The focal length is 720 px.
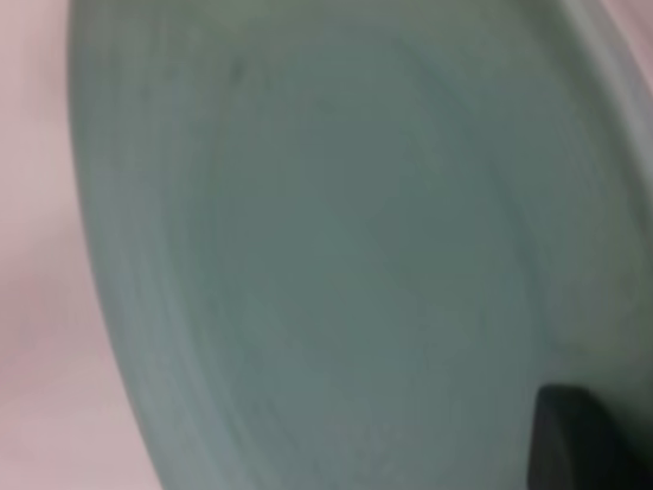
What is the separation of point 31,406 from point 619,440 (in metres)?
0.303

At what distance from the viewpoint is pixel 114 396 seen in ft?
1.151

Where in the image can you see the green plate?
[335,266]

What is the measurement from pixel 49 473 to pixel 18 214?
135 mm

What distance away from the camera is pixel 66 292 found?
0.369 meters

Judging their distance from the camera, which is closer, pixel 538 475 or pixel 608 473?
pixel 608 473

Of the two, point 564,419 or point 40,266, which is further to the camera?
point 40,266

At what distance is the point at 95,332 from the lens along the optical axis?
363 mm

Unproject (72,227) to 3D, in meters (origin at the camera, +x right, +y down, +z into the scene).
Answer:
(-0.134, -0.009, 0.381)

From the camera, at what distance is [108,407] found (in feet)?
1.144

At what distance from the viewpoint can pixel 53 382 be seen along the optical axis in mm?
349

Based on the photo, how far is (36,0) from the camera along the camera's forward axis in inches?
16.60

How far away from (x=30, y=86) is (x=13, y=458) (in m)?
0.202

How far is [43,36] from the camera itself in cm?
41.5

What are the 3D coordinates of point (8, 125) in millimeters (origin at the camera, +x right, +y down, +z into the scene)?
(-174, -65, 397)

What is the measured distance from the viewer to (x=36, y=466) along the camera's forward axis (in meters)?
0.332

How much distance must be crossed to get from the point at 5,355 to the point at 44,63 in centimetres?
16.7

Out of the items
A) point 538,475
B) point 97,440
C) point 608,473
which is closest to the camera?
point 608,473
